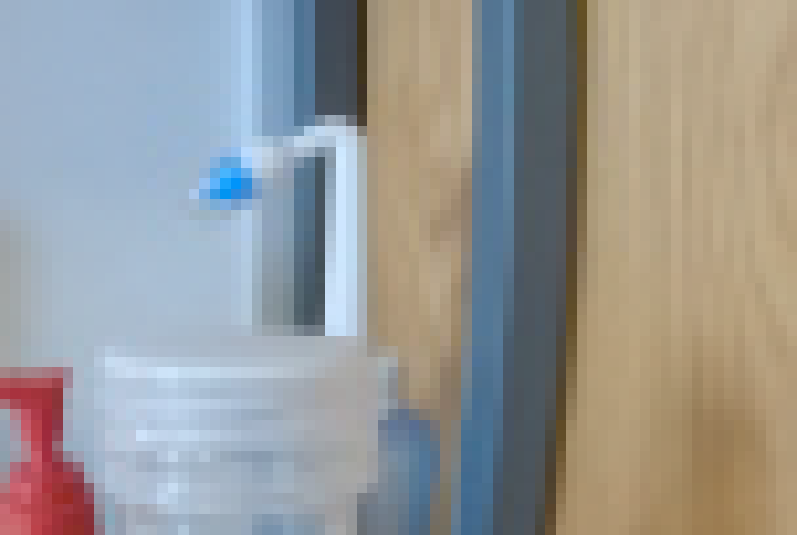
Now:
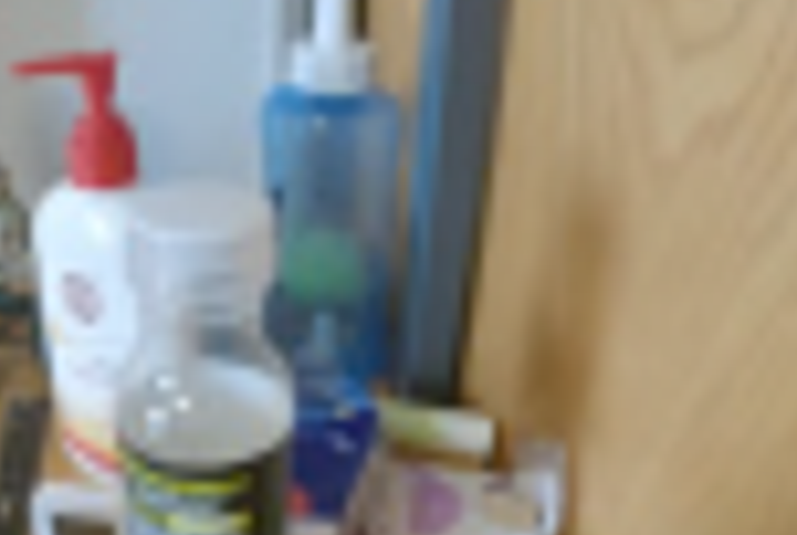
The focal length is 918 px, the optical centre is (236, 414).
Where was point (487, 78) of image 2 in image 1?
[552, 384]
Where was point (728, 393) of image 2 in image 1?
out of view
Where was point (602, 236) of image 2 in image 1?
out of view
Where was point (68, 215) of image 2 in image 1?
out of view
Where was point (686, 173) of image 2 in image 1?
out of view
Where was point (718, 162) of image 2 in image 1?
out of view
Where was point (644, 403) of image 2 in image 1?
out of view
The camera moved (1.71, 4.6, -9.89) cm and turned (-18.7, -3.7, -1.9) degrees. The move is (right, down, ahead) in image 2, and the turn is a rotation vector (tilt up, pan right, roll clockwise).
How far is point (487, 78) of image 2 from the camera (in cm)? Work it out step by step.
Match in image 1: (552, 384)
Lens distortion: too large to triangulate
Estimated depth ~ 36.6 cm
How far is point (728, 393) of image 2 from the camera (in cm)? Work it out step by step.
Match in image 1: out of view, so can't triangulate
Estimated depth ~ 26.1 cm
